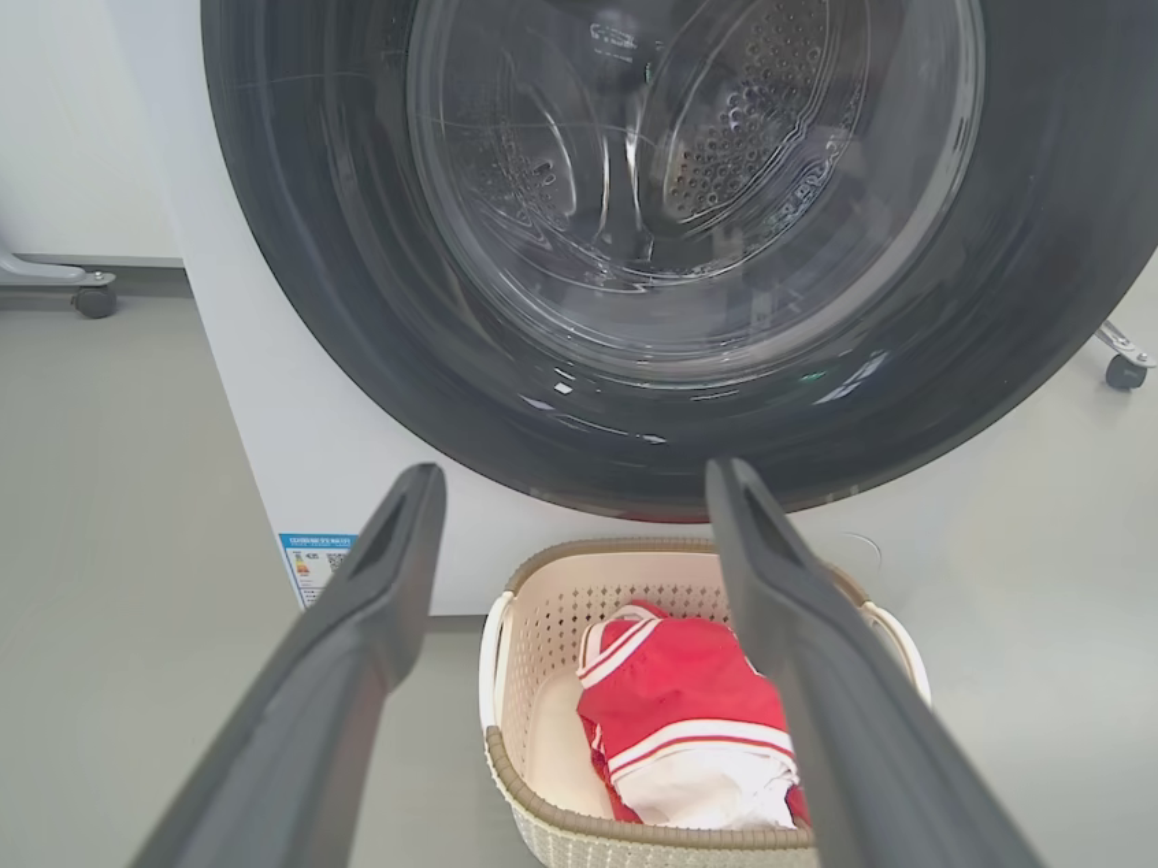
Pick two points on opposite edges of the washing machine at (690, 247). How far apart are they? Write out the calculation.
Real span ≈ 49.9 cm
Endpoints: (182, 247), (1154, 247)
Apparent span = 1154 − 182 = 972 px
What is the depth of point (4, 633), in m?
0.570
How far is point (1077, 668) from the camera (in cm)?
59.8
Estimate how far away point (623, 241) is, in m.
0.437
